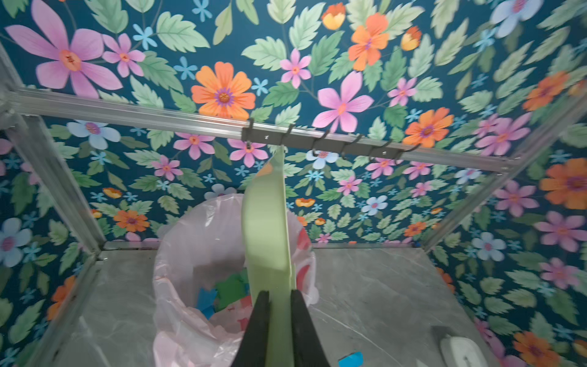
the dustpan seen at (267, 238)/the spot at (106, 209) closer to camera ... The dustpan seen at (267, 238).
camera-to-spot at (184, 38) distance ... 33.7 centimetres.
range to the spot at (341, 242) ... 78.7 centimetres.
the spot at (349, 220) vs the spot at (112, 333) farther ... The spot at (349, 220).
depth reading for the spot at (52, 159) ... 42.6 centimetres.
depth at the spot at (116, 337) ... 45.6 centimetres.
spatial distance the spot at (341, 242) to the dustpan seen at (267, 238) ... 74.6 centimetres.
